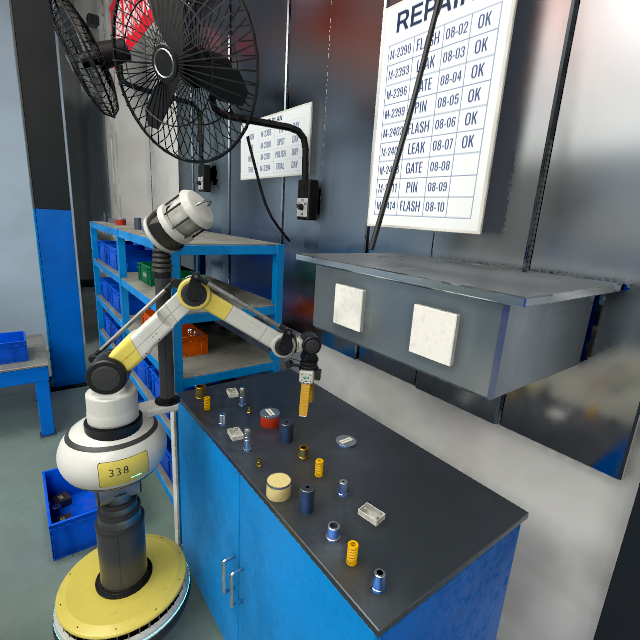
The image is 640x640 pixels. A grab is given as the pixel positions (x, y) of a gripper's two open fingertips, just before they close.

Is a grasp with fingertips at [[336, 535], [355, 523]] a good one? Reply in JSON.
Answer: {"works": false, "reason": "finger_hits_object"}

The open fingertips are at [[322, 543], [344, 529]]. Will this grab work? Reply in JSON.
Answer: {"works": true}

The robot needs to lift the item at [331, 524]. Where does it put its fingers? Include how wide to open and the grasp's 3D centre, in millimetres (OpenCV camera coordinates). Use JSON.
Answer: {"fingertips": [[322, 533], [343, 536]], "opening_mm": 52, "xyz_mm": [31, 525, 977]}

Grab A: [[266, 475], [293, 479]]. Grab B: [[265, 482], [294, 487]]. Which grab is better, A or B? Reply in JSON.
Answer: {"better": "B", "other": "misses"}

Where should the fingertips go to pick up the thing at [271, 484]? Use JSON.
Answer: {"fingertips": [[262, 489], [293, 489]]}

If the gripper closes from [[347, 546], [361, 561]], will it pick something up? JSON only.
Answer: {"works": true}

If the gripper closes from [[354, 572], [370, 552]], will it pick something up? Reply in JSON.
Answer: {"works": false, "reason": "slips"}

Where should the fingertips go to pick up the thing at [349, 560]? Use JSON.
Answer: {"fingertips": [[342, 553], [362, 557]]}

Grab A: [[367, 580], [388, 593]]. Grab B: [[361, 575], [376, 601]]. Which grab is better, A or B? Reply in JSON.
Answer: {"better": "A", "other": "slips"}

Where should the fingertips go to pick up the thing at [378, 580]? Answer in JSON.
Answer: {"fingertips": [[366, 582], [390, 588]]}

